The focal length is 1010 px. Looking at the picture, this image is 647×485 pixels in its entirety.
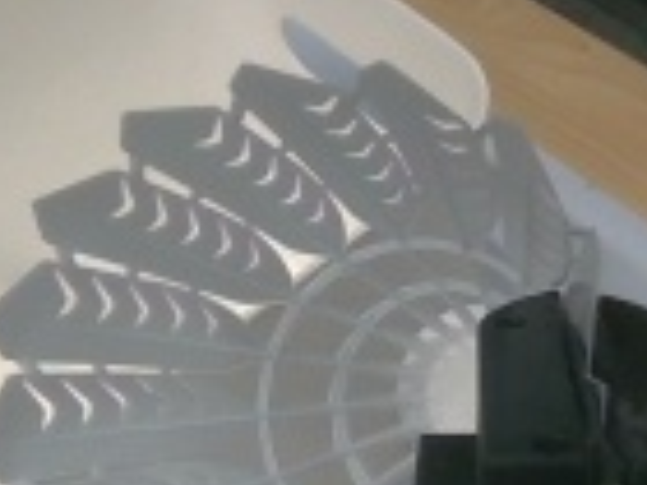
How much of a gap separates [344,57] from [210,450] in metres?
0.22

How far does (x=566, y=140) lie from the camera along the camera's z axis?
499 millimetres

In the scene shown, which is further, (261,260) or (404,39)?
(404,39)

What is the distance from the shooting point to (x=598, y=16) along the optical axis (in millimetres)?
1502

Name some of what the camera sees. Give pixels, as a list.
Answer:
- shuttlecock (256, 302)

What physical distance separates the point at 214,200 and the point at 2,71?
0.780 ft

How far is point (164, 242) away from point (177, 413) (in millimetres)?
28

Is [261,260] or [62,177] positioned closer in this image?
[261,260]

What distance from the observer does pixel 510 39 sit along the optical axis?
0.56 meters

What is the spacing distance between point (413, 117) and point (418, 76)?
6.17 inches

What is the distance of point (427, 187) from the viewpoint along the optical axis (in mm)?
168

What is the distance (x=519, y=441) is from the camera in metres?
0.08

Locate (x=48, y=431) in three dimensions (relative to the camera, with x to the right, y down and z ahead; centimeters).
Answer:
(-4.2, 2.9, 16.0)

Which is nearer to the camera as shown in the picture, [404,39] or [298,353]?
[298,353]

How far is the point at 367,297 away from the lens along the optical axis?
16.7 centimetres

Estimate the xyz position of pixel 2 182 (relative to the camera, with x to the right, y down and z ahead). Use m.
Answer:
(-0.120, -0.022, 0.406)

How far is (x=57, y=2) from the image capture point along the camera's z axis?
1.247ft

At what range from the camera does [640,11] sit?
149.1 cm
